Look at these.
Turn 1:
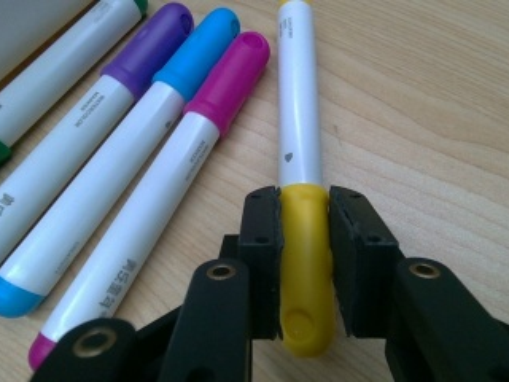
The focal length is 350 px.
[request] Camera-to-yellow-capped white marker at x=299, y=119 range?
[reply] 4.1 in
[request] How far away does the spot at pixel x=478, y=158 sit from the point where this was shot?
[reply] 4.9 in
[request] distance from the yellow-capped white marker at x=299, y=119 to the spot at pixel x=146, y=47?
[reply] 2.9 in
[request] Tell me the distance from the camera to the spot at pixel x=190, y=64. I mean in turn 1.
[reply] 5.2 in
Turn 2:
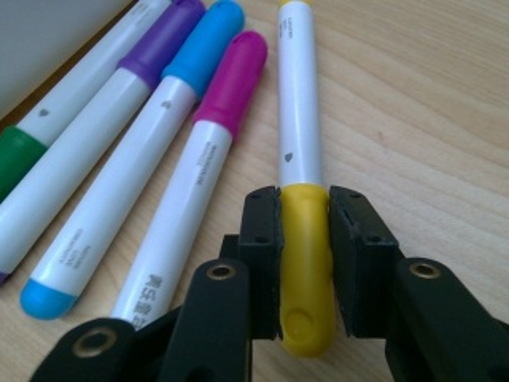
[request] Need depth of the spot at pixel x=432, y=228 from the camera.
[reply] 4.4 in
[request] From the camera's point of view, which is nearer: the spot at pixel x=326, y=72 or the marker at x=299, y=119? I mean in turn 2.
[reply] The marker at x=299, y=119
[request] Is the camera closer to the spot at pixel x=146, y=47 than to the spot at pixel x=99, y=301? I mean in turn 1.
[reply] No
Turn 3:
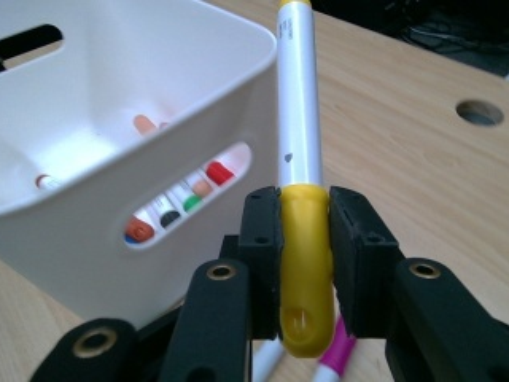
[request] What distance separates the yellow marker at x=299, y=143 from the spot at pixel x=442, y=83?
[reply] 15.1 in
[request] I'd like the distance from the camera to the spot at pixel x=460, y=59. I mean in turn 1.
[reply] 5.7 in
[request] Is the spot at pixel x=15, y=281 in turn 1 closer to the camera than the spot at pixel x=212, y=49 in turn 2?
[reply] Yes
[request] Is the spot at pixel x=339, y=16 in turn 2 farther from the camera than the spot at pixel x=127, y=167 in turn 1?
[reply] Yes
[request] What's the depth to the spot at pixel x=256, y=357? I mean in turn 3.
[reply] 8.3 in
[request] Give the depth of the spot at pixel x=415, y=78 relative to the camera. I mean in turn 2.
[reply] 5.4 in
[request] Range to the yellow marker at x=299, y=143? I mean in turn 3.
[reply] 4.1 in
